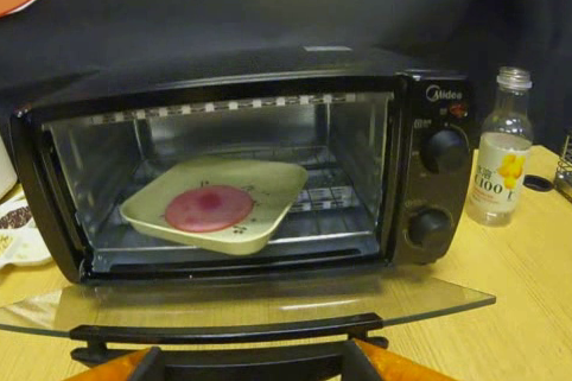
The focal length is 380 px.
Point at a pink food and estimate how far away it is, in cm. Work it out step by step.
Pixel: (209, 205)
Edge pixels: (166, 208), (252, 208)
Size in pixels = 252 - 166 = 86 px
Real size ~ 7.5 cm
Distance from the camera = focal length * real size / size in pixels = 380 * 7.5 / 86 = 33.1 cm
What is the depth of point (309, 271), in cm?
30.1
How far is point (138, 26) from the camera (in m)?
0.53
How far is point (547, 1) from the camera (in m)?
0.50
